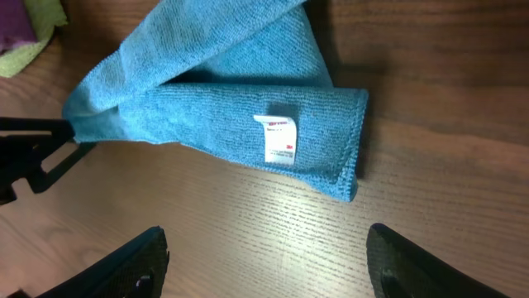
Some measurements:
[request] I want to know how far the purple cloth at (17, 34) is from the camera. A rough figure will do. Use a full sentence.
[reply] Looking through the camera, the purple cloth at (17, 34) is about 28 cm away.
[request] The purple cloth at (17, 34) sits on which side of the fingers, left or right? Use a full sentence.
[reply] The purple cloth at (17, 34) is positioned to the gripper's left.
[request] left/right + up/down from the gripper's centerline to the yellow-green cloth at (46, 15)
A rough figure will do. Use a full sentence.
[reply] The horizontal and vertical correction to target the yellow-green cloth at (46, 15) is 23 cm to the left and 8 cm up.
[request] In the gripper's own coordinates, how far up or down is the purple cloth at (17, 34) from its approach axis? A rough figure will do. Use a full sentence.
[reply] The up/down move of the end effector in its own frame that lines it up with the purple cloth at (17, 34) is 6 cm up.
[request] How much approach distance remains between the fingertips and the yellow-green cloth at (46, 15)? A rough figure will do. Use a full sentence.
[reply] The gripper's remaining advance to be level with the yellow-green cloth at (46, 15) is 24 cm.
